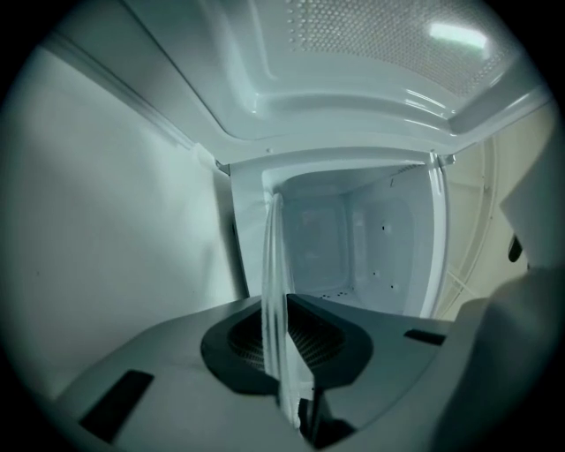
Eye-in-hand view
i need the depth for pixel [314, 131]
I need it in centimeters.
Approximately 6.6 cm.

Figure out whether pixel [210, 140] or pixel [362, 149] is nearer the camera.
Pixel [210, 140].

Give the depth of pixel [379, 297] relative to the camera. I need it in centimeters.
Approximately 23.7 cm.

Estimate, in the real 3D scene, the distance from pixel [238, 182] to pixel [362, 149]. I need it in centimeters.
Approximately 10.6 cm.

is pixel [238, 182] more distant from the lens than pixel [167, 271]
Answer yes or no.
Yes.

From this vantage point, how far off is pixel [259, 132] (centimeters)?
Approximately 6.2 cm.

